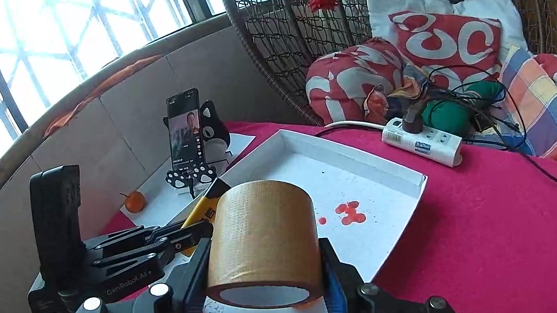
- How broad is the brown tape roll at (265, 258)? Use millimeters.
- Looks like 46 millimeters.
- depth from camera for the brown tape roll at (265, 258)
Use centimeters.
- The brown tape roll at (265, 258) sits about 8.6 centimeters away.
